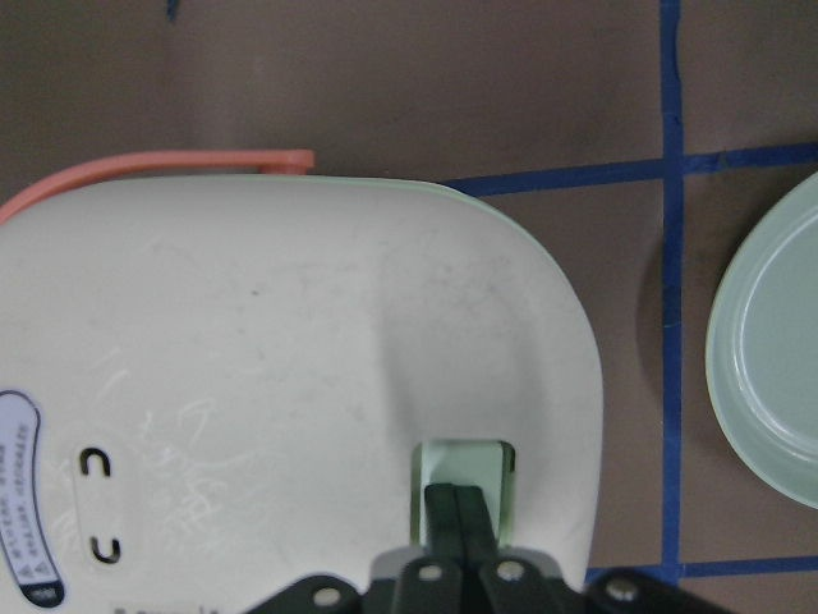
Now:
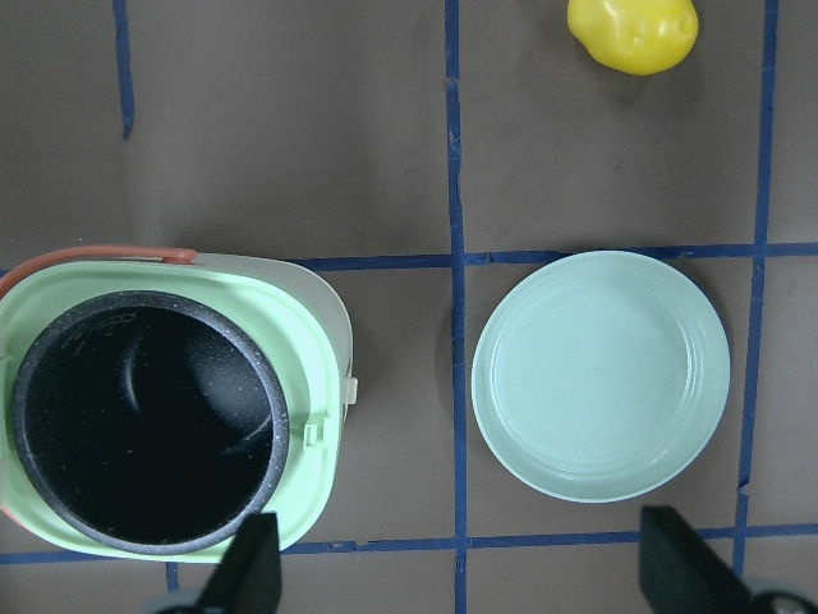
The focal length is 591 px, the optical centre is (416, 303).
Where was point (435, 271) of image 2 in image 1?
[637, 187]
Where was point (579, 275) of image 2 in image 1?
out of view
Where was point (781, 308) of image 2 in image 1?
out of view
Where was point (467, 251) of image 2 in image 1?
[688, 152]
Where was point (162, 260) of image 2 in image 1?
[259, 170]
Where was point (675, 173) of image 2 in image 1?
out of view
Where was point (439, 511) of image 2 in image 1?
[639, 529]
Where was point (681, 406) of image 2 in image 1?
out of view
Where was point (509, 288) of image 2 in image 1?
[752, 206]
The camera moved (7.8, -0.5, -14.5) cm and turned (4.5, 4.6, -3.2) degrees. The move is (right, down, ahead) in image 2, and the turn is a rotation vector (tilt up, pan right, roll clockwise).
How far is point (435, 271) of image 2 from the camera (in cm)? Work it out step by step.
Match in image 1: (637, 187)
Lens distortion: small
Without the rotation = (637, 187) rotated by (-4.5, -4.6, 3.2) degrees = (587, 248)
Parallax in x = 587 - 435 = 152 px
Pixels from centre = 587 - 416 = 171 px
Depth = (focal length * move right - pixels from centre * move ahead) / parallax = (591 * 7.8 - 171 * (-14.5)) / 152 = (4609.8 - (-2479.5)) / 152 = 7089.3 / 152 = 46.6 cm
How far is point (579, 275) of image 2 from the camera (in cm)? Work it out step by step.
Match in image 1: out of view, so can't triangulate
Depth ≈ 44.9 cm
